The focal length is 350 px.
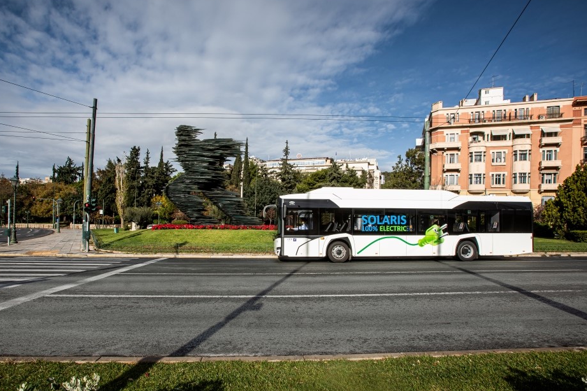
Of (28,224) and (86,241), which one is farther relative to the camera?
(28,224)

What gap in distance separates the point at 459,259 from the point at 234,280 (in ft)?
38.1

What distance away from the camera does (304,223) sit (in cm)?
1581

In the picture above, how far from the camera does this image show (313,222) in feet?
52.0

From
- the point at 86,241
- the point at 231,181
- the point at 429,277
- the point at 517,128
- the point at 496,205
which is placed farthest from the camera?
the point at 231,181

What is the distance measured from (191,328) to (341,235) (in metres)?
10.6

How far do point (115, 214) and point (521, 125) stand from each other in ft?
237

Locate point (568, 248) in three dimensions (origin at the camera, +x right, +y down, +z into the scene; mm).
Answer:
(17896, 3472, 22625)

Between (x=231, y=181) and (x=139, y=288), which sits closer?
(x=139, y=288)

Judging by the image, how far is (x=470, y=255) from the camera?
16845 millimetres

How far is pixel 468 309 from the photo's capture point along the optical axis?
7.55 meters

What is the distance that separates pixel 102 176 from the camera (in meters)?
75.9

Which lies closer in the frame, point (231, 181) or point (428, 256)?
point (428, 256)

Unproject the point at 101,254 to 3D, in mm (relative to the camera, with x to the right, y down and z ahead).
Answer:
(-10962, 3379, 20091)

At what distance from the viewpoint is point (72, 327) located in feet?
20.7

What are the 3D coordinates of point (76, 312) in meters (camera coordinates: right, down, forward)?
(-4.49, 2.43, 7.26)

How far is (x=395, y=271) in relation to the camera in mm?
13389

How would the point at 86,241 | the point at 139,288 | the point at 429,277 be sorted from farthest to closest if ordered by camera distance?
the point at 86,241
the point at 429,277
the point at 139,288

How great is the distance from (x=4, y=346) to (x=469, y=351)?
6.91 metres

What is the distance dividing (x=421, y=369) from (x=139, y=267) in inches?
505

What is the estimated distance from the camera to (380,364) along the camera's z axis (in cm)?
441

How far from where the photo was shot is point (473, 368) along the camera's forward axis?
4.32m

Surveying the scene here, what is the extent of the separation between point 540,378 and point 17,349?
7.13 m
